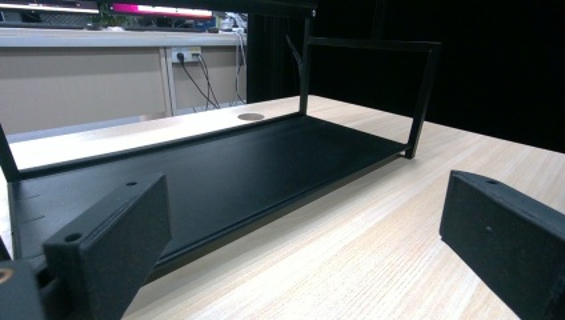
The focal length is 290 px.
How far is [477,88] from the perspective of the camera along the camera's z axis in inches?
40.00

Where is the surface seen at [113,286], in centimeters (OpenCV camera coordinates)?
(-3.7, 2.7, 6.3)

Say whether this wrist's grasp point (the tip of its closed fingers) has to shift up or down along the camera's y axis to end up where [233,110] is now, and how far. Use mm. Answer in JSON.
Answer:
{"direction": "up", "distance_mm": 125}

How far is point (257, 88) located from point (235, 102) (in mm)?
331

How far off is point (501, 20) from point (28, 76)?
188.5 centimetres

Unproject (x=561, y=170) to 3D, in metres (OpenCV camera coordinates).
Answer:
(0.436, 0.015, 0.450)

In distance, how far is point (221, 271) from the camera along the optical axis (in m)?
0.226

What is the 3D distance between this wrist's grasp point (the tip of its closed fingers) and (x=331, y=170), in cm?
27.1

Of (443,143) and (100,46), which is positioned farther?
(100,46)

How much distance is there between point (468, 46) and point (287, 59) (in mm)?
1031

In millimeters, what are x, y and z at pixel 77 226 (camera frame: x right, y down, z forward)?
(-43, 14, 60)

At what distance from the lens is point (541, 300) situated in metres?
0.065

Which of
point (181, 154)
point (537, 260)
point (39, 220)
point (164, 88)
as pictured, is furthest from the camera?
point (164, 88)

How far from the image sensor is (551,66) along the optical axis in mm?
855

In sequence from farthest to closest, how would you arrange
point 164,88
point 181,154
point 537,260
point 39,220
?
point 164,88 → point 181,154 → point 39,220 → point 537,260

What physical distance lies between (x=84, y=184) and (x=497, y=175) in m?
0.540

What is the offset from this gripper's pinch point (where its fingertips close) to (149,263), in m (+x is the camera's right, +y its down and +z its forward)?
(-0.045, 0.020, -0.035)

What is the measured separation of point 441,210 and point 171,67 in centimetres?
174.5

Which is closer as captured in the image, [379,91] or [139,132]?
[139,132]

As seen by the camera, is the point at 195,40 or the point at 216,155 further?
the point at 195,40

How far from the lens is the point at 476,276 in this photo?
0.764 feet

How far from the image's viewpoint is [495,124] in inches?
39.28

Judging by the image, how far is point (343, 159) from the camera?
0.413 metres

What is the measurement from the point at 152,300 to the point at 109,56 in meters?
1.637

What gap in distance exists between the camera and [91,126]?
1.537 m

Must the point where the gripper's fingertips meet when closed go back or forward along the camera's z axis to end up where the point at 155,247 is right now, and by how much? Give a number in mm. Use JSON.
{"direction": "back", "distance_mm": 32}

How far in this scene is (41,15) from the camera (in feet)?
5.158
